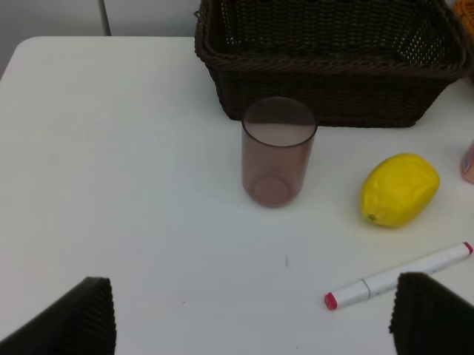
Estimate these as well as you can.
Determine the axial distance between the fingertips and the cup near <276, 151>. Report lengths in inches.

about 10.2in

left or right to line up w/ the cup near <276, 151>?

right

